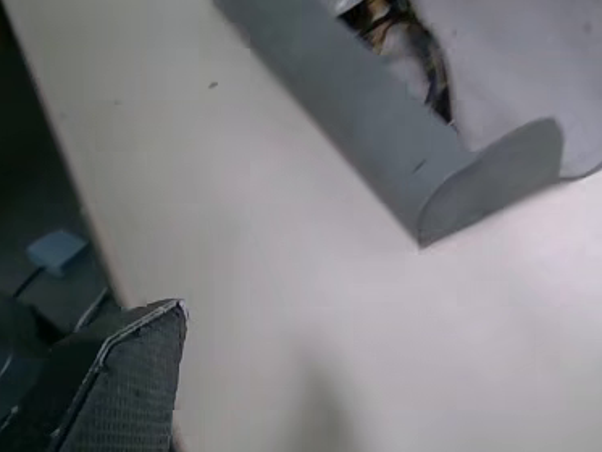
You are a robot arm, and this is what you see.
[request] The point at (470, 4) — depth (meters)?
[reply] 0.271 meters.
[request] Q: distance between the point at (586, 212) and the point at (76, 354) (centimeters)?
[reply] 17.5 centimeters.
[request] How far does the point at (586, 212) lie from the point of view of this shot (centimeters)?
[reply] 20.2 centimeters.
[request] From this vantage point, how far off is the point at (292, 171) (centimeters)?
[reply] 21.3 centimeters.
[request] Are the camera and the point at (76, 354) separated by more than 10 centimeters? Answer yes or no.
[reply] No.
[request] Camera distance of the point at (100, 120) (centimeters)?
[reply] 23.0 centimeters.
